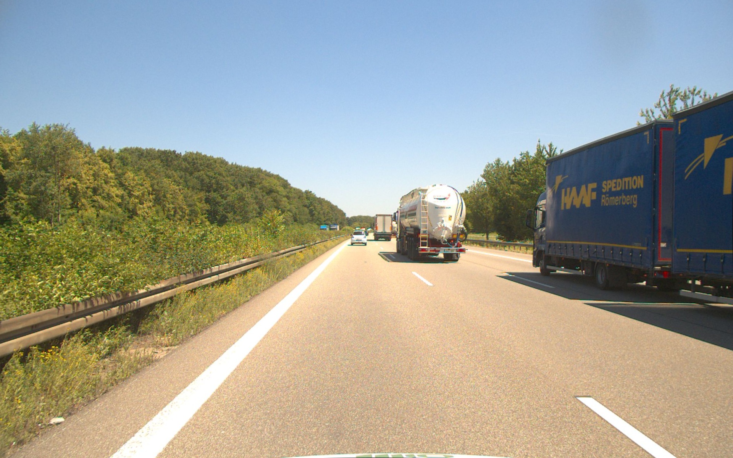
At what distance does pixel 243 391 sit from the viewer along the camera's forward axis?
5.87 metres

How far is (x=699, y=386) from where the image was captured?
6212 mm

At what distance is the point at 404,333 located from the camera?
9.22 m

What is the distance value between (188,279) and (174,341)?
2.63m

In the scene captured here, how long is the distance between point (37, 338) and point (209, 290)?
6.20m

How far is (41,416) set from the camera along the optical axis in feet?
15.7

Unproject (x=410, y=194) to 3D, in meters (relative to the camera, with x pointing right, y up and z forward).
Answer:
(2.26, 1.75, 37.06)

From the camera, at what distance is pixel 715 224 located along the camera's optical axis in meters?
11.6

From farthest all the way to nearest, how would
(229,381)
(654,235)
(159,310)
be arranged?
(654,235)
(159,310)
(229,381)

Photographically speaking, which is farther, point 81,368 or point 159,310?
point 159,310

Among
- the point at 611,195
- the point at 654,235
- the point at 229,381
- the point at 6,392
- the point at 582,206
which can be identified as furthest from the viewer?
the point at 582,206

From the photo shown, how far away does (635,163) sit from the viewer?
1500cm

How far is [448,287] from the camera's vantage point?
16.8 metres

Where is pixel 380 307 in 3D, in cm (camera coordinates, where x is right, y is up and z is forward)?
(17, -157, 1238)

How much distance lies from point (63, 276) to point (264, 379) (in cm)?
235

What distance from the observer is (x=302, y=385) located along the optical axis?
624 cm

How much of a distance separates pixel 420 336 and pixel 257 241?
1217 cm

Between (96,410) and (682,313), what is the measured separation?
10.7m

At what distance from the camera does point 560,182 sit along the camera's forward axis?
2024 cm

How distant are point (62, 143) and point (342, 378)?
53380mm

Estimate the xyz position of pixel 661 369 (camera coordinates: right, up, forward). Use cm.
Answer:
(327, -155, 698)

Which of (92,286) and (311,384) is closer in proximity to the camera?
(311,384)

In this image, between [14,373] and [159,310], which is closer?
[14,373]
